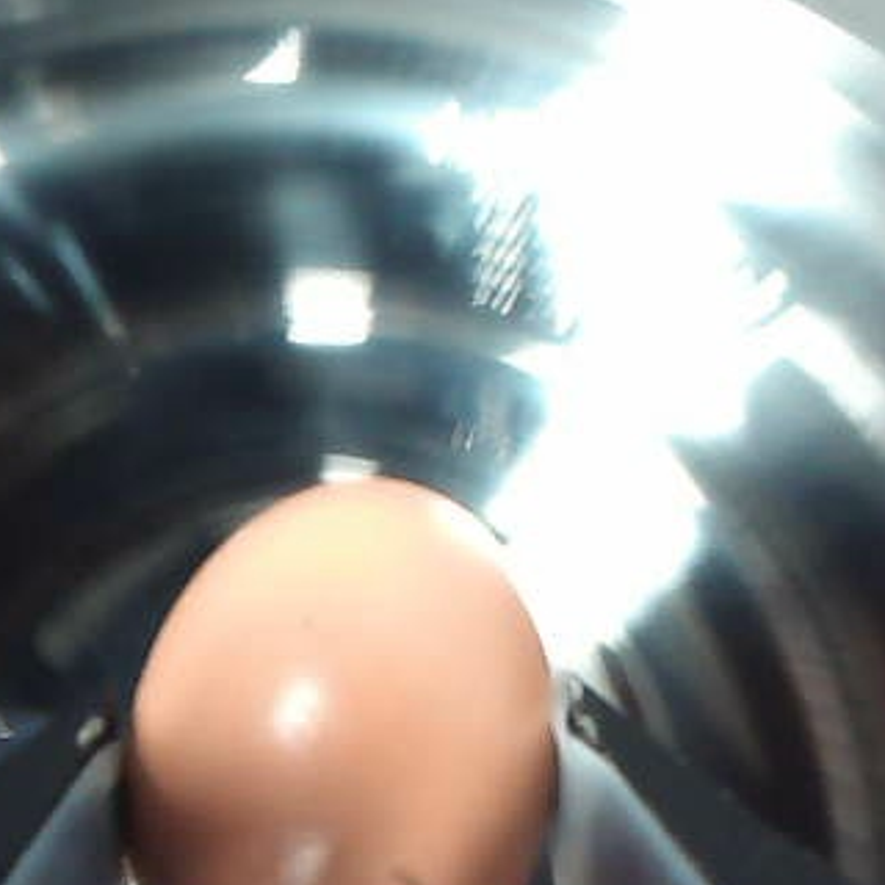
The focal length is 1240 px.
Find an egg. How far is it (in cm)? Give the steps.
Location: (338, 742)
Endpoints: (125, 769), (554, 754)
Size in the image = √((554 − 125)² + (769 − 754)²) = 429 px
Real size ≈ 3.9 cm
Distance from the camera = focal length × real size ÷ size in the image = 1240 × 3.9 ÷ 429 = 11.3 cm
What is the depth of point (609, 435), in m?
0.223
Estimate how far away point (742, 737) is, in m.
0.218
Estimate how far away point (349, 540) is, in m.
0.118
